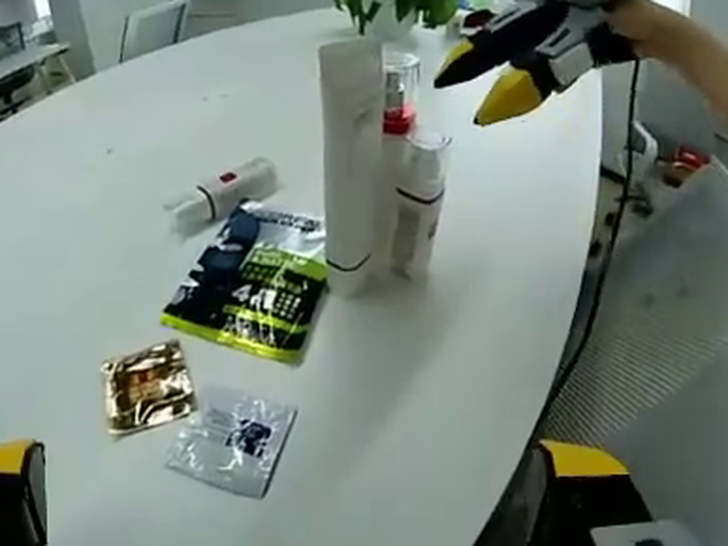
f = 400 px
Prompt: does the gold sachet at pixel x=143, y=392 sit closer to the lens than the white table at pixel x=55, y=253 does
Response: yep

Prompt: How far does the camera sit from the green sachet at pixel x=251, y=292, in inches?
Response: It's 11.7 inches away.

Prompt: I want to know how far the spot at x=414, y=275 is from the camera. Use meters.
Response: About 0.318 meters from the camera.

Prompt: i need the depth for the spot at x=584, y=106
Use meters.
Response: Maybe 0.735 meters.

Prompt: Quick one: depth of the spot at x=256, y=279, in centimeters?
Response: Depth: 30.9 centimeters.

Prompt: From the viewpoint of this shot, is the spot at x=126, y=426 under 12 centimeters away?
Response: nope

